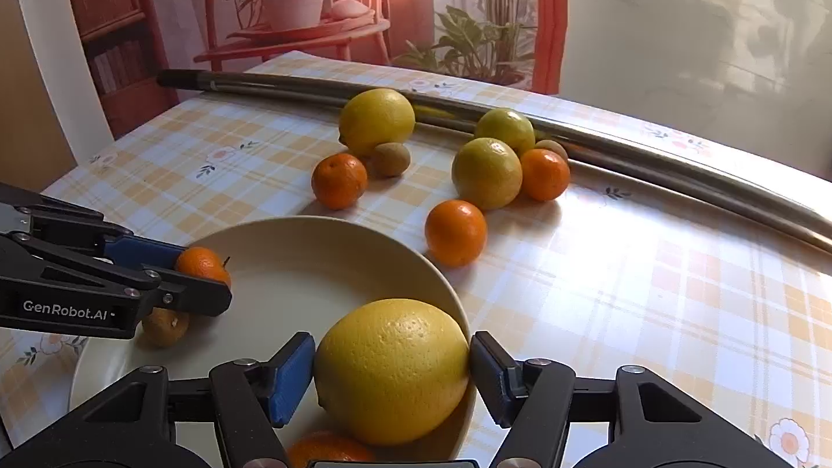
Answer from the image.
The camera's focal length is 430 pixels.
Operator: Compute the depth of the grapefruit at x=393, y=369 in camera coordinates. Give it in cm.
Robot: 12.7 centimetres.
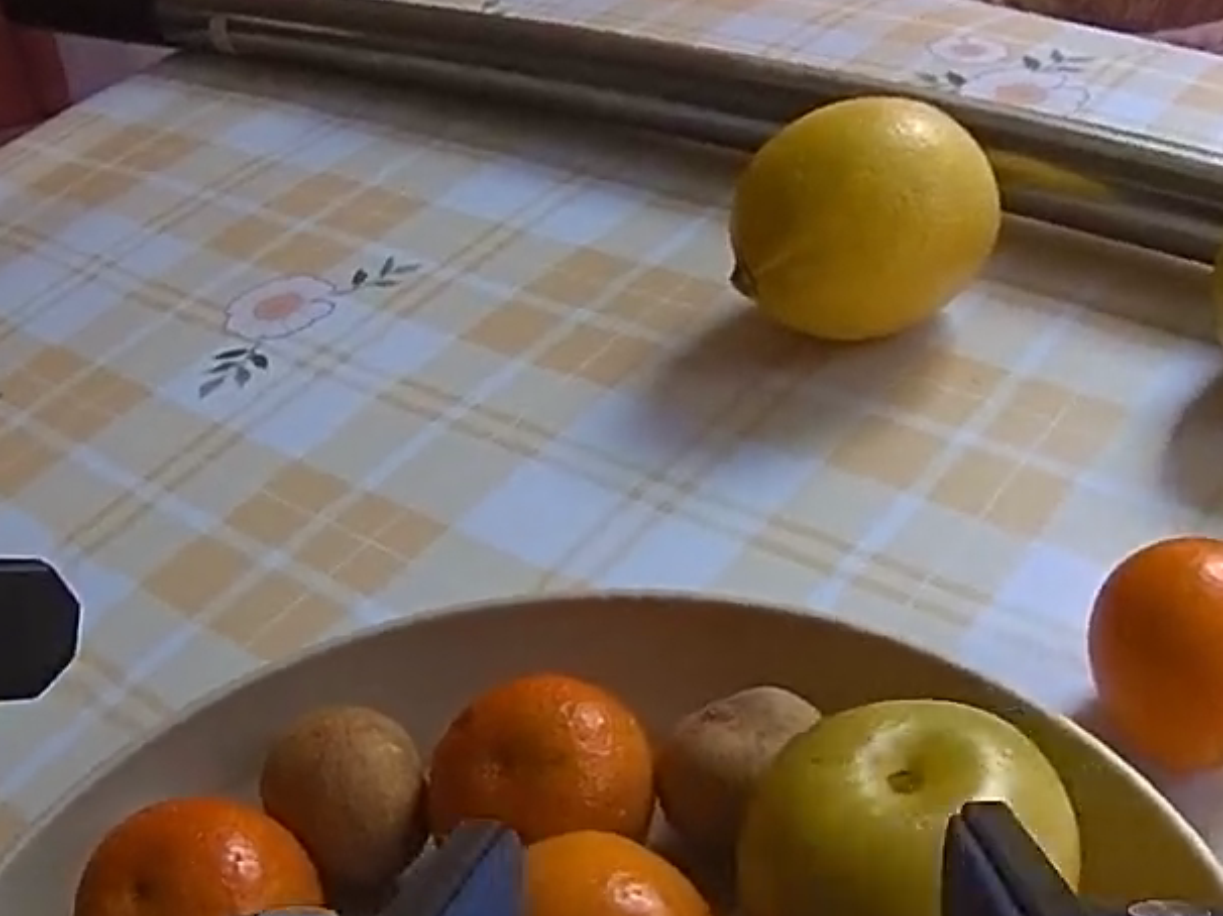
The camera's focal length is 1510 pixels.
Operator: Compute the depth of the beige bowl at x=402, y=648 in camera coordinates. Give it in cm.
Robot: 24.7 centimetres.
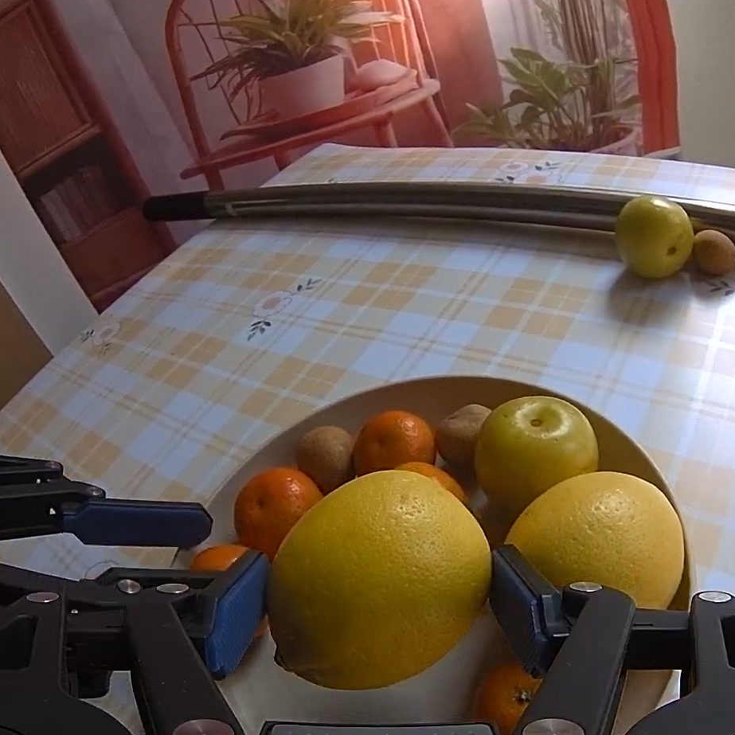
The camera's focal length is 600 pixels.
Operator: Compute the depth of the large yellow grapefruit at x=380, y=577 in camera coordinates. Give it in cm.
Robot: 12.1 centimetres.
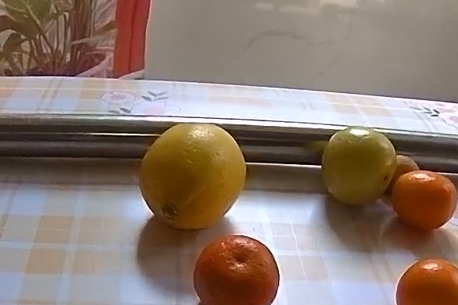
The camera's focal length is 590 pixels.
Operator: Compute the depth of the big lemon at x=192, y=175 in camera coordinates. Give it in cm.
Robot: 29.3 centimetres.
